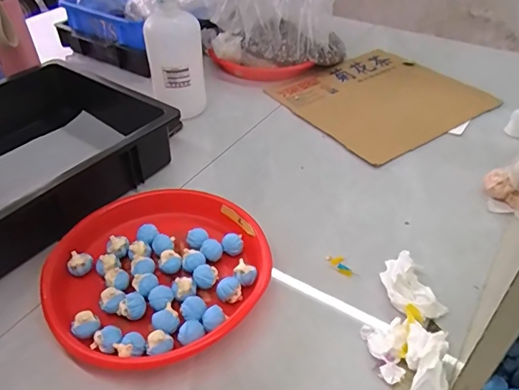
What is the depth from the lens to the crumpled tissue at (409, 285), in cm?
51.5
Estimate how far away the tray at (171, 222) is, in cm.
53.9
